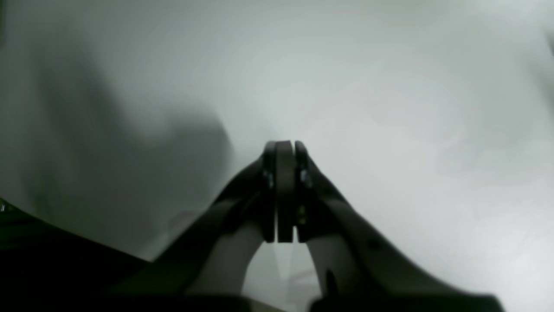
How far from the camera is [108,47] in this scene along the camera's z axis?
0.717 feet

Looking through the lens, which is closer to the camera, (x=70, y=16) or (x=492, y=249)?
(x=492, y=249)

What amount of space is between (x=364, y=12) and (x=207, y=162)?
6.74 inches

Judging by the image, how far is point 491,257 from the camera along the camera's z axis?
0.148 m

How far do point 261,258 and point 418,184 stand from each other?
12.7 cm

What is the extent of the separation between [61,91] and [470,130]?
0.334 m

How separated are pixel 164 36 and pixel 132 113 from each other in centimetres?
7.7

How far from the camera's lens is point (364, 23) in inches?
7.03

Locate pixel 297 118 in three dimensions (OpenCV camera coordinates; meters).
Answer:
(0.012, -0.031, 0.183)

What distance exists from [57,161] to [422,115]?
30.5cm

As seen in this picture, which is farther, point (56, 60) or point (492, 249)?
point (56, 60)

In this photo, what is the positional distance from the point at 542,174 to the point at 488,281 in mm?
76

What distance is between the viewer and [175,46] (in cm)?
21.2

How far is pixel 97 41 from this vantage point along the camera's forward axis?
21.8cm

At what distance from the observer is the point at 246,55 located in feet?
0.645

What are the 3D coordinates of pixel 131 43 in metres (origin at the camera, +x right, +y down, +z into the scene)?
(-0.142, -0.109, 0.220)

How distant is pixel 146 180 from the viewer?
0.207m

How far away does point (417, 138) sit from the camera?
6.47 inches

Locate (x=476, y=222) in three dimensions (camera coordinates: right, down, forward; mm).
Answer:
(127, 42, 152)

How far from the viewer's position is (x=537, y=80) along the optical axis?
0.497 ft
